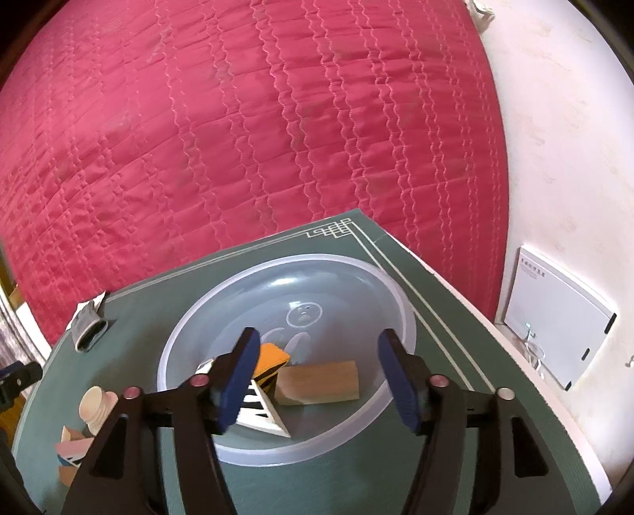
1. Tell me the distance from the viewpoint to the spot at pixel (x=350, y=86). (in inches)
about 14.6 inches
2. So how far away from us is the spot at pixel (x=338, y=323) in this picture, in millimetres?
about 221 millimetres
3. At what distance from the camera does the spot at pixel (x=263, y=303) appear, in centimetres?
about 26.9 centimetres
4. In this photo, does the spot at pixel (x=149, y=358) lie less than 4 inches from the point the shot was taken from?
no
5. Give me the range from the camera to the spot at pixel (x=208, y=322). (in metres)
about 0.241 metres
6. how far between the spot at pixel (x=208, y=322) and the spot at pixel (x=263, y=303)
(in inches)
about 2.6 inches
